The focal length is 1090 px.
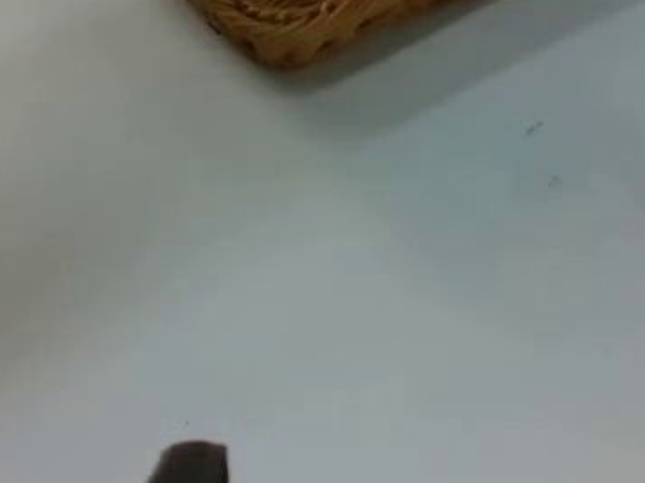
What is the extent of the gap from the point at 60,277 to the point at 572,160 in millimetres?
254

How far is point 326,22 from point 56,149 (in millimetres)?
150

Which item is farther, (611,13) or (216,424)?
(611,13)

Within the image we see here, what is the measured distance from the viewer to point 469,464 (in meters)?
0.436

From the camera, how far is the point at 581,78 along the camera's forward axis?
1.917 ft

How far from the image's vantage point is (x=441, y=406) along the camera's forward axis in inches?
17.82

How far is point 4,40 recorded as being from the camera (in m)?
0.602

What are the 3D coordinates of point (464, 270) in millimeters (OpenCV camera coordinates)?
(64, 13, 499)

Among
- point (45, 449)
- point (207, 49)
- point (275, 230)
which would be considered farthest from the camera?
point (207, 49)

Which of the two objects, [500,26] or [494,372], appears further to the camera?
[500,26]

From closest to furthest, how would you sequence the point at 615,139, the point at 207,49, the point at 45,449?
1. the point at 45,449
2. the point at 615,139
3. the point at 207,49

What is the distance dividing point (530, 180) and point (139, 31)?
23.3 centimetres

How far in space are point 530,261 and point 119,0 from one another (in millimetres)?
285

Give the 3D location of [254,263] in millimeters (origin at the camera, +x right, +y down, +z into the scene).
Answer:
(-31, 10, 501)

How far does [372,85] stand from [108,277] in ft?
0.592

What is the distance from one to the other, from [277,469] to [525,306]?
0.441ft

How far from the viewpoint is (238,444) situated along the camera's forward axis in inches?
17.32

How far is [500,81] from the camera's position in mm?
582

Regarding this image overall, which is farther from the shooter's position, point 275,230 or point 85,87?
point 85,87

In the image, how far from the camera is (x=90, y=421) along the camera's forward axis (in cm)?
44.6

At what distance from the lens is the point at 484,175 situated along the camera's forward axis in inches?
21.20

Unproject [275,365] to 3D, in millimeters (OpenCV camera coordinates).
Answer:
(-20, 53, 465)

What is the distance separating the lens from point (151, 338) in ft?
1.551
